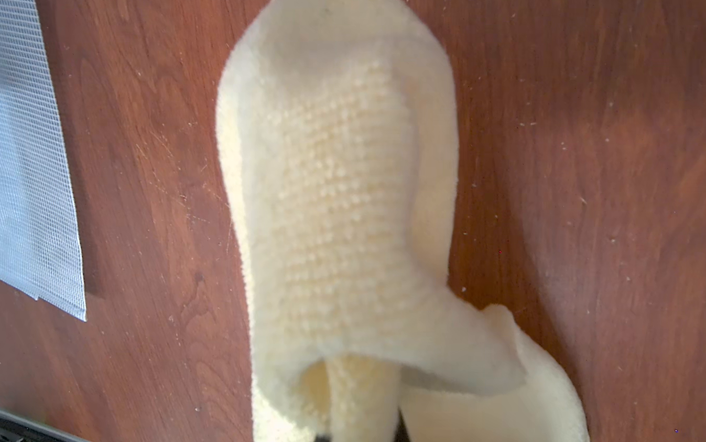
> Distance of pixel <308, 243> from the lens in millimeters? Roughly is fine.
62
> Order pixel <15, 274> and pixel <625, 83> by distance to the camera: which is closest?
pixel <625, 83>
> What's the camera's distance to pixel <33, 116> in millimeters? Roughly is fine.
245
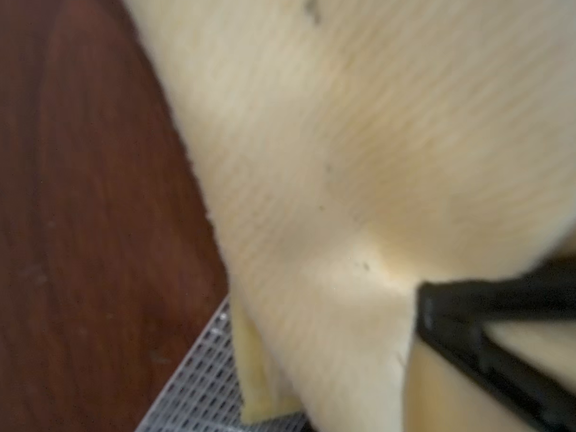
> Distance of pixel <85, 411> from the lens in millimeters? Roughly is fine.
71
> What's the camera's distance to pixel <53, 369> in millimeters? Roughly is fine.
68
